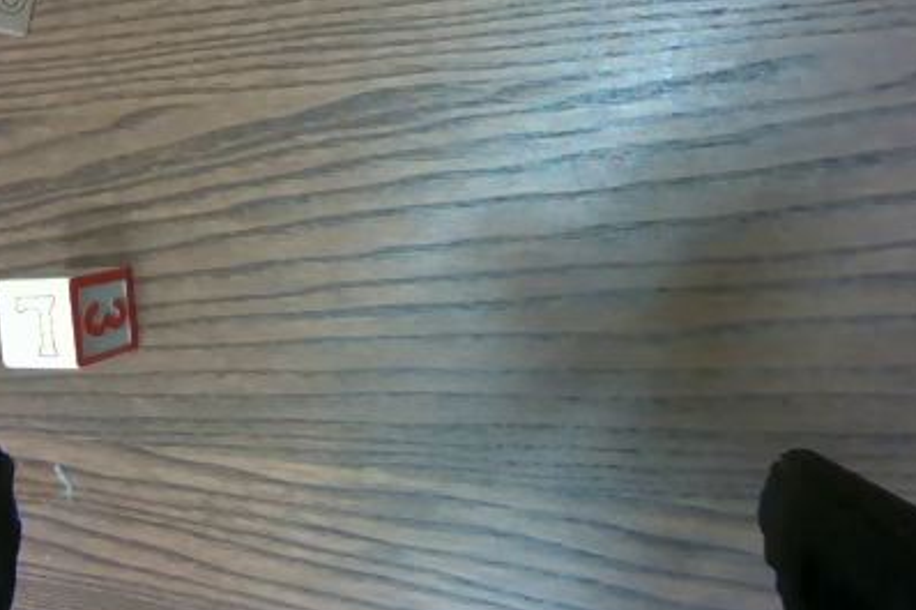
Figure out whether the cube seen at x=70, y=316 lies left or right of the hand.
left
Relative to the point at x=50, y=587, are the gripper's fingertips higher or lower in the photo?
higher
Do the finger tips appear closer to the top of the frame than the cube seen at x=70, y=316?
no
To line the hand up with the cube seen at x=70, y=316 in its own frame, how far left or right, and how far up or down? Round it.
11 cm left, then 6 cm down
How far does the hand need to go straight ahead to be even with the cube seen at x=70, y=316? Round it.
13 cm
